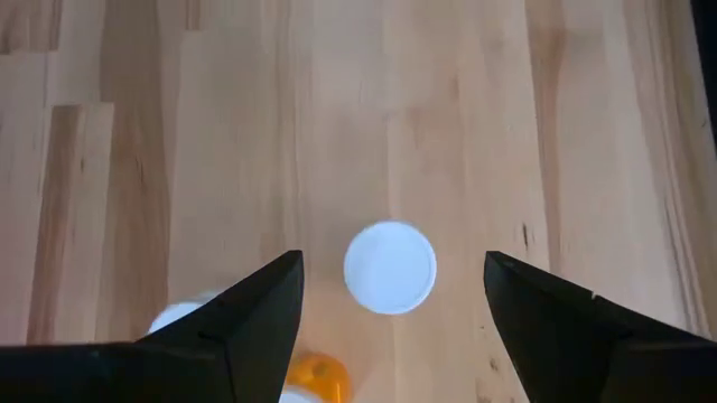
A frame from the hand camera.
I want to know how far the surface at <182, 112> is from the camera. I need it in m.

0.229

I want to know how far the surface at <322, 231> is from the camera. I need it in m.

0.211

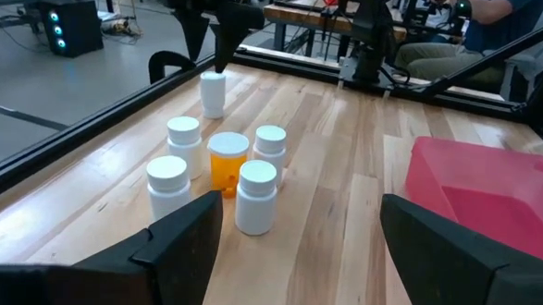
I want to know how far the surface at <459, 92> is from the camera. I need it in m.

0.725

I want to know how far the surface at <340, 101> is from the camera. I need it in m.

0.639

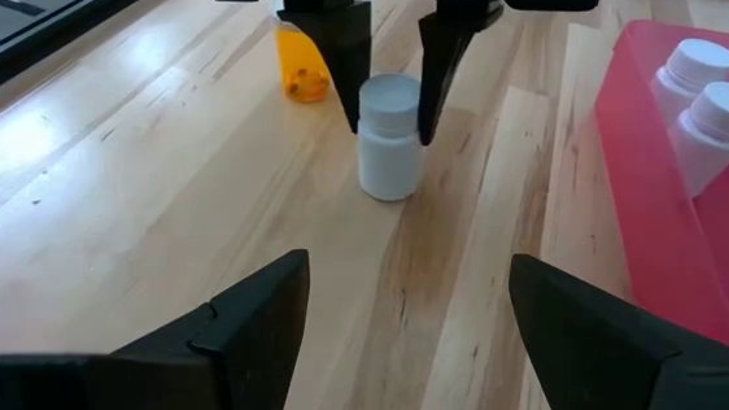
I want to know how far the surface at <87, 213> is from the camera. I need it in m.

0.254

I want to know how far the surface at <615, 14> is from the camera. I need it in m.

0.454

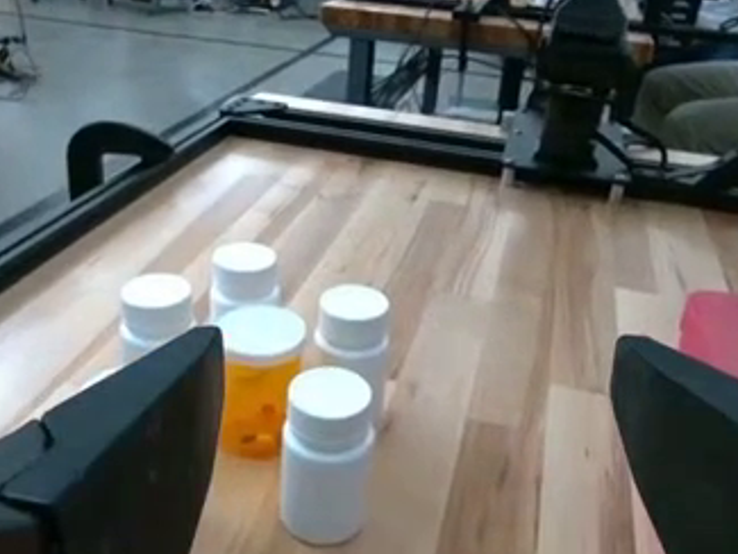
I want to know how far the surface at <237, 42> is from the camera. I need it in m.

4.905

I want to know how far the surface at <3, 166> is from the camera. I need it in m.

2.991

